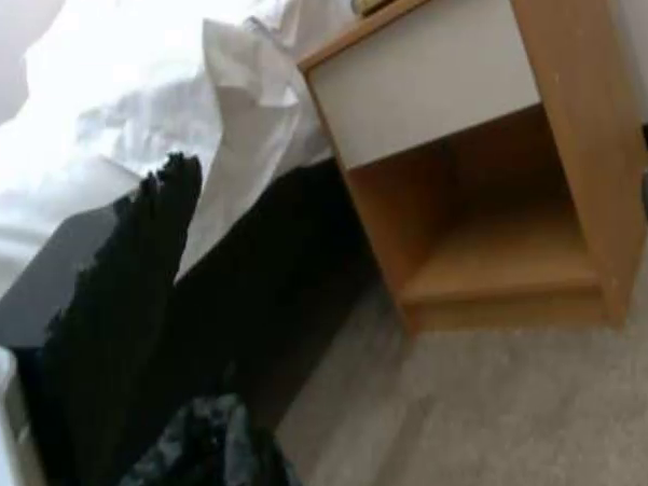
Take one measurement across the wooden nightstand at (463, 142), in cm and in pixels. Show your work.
True size ≈ 50.0 cm
Edges: (345, 178), (633, 92)
Size in the image = √((633 - 345)² + (178 - 92)²) = 301 px
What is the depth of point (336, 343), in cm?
111.8
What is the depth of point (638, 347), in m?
0.691
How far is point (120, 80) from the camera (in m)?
0.662
